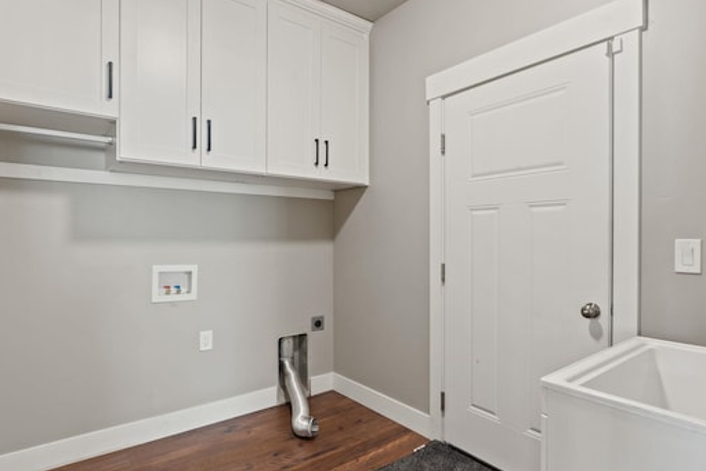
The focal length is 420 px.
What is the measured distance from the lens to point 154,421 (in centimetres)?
249

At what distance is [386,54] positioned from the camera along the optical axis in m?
2.76

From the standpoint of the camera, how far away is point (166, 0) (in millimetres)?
2131

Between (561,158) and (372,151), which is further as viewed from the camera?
(372,151)

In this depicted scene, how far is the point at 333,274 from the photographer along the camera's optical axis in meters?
3.25

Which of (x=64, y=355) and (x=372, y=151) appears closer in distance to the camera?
(x=64, y=355)

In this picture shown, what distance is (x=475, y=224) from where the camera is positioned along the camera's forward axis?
2.15m

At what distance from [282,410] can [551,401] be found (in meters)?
2.21

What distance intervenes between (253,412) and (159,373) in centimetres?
67

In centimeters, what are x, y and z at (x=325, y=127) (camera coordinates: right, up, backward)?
(-17, 69, -269)

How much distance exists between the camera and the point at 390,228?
8.96ft

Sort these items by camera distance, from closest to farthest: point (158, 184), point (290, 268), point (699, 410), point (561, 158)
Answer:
1. point (699, 410)
2. point (561, 158)
3. point (158, 184)
4. point (290, 268)

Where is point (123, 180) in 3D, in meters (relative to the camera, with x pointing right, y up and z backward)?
(-1.26, 0.31, -2.39)

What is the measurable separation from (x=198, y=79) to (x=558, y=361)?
224 centimetres

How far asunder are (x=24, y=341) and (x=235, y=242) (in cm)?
117

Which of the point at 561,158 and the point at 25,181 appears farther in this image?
the point at 25,181

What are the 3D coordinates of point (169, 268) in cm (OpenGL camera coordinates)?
(-109, -20, -256)

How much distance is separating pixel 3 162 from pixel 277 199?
1435 millimetres

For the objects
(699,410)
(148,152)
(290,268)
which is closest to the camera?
(699,410)

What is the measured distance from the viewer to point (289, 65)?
2528mm

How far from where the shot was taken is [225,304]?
2.76 metres

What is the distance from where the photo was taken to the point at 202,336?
2674 millimetres

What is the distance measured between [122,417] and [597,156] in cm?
276
